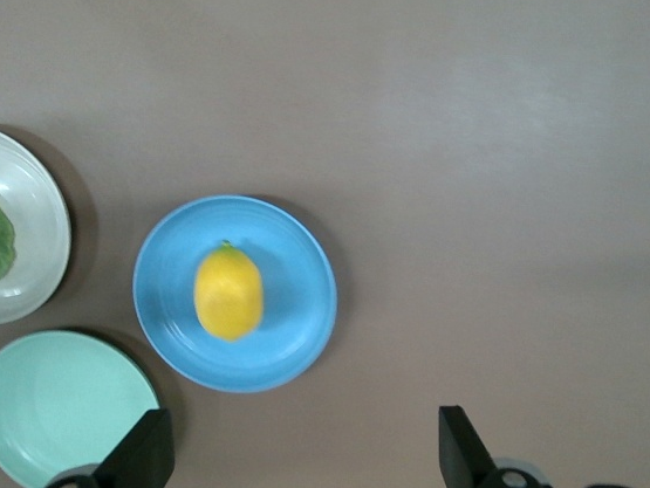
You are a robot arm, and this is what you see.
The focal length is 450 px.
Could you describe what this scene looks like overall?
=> A plain grayish-brown surface is seen from above, with three plates toward the left: a blue one holding a yellow lemon, a white one with something green and leafy on it, and an empty mint-green one. Two black gripper fingers poke in along the bottom edge. The right side of the surface is mostly bare.
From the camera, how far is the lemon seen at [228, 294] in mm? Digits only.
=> 395
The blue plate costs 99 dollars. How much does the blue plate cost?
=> The blue plate costs 99 dollars.
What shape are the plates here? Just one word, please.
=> Round
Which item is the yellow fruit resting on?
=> The yellow fruit is resting on the blue plate.
